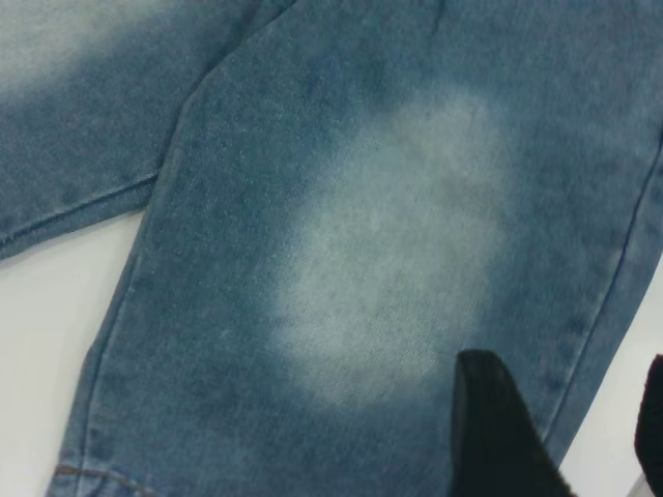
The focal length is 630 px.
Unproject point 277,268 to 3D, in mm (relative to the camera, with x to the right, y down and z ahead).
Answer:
(-28, 6, 289)

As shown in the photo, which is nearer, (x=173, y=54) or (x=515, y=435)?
(x=515, y=435)

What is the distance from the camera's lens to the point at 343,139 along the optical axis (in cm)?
30.6

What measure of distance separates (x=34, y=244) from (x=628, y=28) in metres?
0.313

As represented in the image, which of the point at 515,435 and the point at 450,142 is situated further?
the point at 450,142

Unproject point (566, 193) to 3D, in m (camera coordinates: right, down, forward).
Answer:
(0.113, -0.031, 0.316)

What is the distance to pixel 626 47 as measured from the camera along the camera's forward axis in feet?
1.099

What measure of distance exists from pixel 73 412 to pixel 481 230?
0.202 meters

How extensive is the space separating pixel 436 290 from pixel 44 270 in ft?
0.582

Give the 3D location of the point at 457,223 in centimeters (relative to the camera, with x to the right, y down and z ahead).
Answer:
(5.8, -1.6, 30.8)

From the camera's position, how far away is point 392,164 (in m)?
0.308

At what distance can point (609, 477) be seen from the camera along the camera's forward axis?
0.298m

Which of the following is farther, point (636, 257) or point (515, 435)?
point (636, 257)

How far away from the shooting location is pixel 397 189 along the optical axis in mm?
307

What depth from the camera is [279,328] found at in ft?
0.934

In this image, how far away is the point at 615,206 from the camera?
0.319m

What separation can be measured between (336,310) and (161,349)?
3.10 inches

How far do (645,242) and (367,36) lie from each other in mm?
173

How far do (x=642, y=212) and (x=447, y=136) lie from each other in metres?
0.106

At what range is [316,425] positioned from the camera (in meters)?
0.281

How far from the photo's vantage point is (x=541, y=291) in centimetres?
30.7
